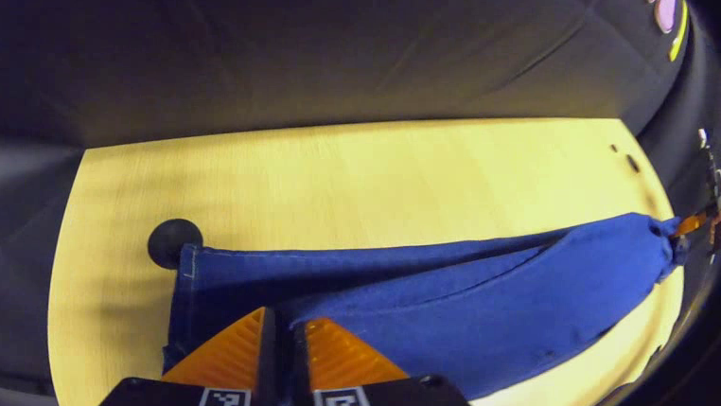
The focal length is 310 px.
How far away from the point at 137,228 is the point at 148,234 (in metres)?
0.013

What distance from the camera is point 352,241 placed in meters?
0.259

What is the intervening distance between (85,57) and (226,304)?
0.735 ft

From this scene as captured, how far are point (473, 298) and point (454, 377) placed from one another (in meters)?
0.079

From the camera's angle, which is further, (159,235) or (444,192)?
(444,192)

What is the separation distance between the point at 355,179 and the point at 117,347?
28.4cm

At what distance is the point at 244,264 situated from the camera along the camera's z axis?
0.218m

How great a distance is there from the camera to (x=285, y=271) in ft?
0.735

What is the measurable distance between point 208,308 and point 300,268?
8.0 centimetres

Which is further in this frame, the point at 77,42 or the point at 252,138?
the point at 252,138

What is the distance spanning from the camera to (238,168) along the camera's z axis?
0.875 ft

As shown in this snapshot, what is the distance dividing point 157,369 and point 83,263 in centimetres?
13.3

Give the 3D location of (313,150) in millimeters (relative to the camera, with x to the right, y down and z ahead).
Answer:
(-46, -58, 293)

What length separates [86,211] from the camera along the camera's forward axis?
208 mm

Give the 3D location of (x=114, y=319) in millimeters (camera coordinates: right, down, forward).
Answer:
(-198, 125, 179)

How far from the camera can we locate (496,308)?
0.244 metres

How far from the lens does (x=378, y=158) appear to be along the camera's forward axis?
0.305m

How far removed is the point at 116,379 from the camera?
0.154 m

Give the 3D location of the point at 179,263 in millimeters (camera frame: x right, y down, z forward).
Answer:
(-144, 61, 212)

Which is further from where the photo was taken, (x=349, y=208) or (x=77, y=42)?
(x=349, y=208)

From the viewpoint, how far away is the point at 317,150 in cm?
29.4
